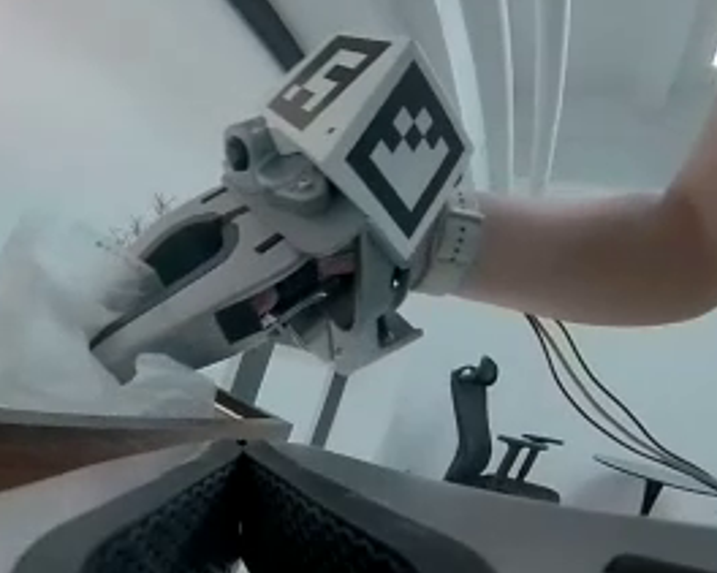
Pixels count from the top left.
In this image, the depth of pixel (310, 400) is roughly 78.8 in.
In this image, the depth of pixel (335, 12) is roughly 41.1 in.
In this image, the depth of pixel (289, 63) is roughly 48.8 in.
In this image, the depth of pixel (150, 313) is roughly 5.8 in.
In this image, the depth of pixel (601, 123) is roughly 121.7 in.
